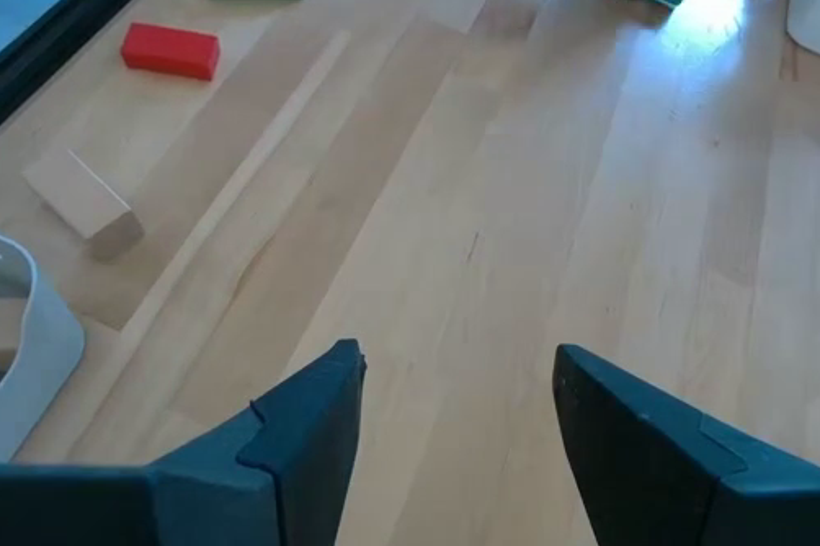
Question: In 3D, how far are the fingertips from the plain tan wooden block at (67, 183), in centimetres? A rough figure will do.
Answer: about 29 centimetres

